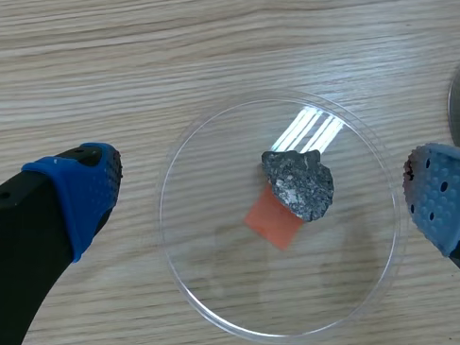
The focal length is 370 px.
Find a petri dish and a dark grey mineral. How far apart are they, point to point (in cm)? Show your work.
Petri dish: at (261, 292), depth ≈ 13.7 cm
Dark grey mineral: at (300, 181), depth ≈ 14.0 cm
Offset across the image ≈ 4.3 cm
Depth offset = 14.0 − 13.7 = 0.3 cm
Distance = √(offset across the image² + depth offset²) = √(4.3² + 0.3²) = 4.3 cm
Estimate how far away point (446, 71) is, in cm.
15.9
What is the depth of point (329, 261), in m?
0.140
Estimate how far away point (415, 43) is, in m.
0.163
